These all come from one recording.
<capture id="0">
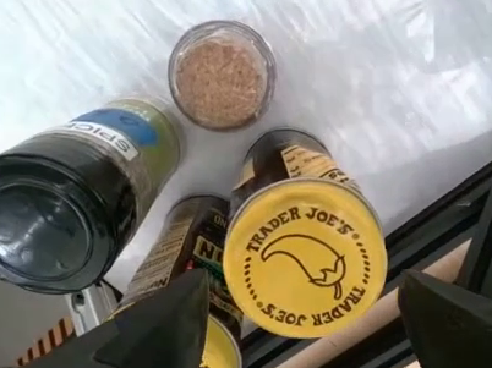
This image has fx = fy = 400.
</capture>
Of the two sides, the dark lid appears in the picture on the left.
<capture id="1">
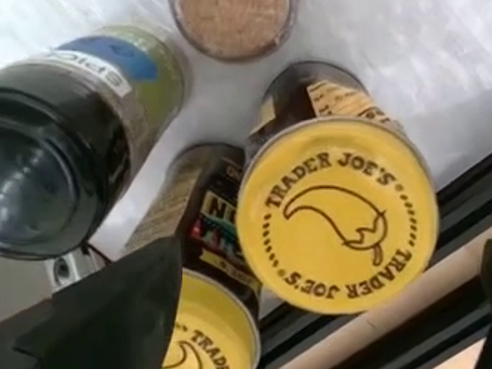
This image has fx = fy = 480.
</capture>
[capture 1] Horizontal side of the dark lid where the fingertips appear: right
